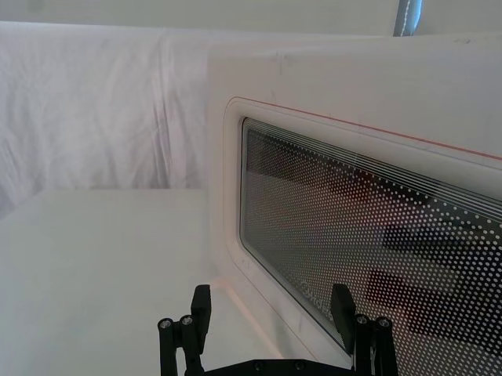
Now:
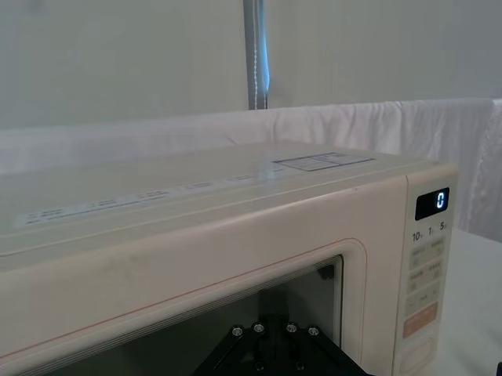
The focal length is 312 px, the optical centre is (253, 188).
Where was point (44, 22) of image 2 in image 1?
out of view
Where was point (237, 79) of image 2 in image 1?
[387, 14]
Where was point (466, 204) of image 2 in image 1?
out of view
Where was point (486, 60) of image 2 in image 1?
out of view
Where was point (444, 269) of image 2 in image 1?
out of view
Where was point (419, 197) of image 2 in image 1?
out of view
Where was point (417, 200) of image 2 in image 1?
out of view
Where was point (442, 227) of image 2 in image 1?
out of view
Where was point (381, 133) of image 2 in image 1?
out of view
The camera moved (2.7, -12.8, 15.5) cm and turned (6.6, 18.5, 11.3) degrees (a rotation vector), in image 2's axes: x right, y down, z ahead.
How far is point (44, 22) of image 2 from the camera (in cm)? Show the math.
Same point in image 1: out of view, so can't triangulate
Depth ≈ 59.7 cm
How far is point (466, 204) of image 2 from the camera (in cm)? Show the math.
Same point in image 1: out of view, so can't triangulate
Depth ≈ 95.7 cm
